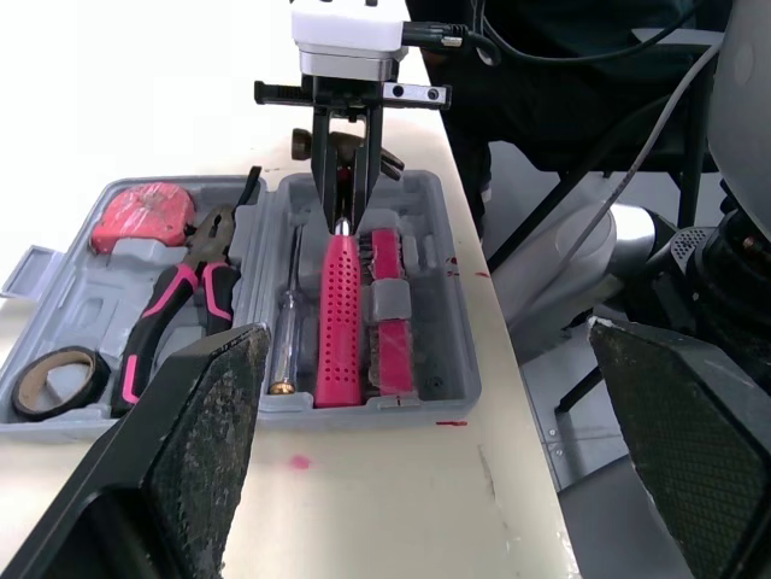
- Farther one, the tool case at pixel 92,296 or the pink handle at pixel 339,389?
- the tool case
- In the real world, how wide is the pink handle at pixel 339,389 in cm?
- 2 cm
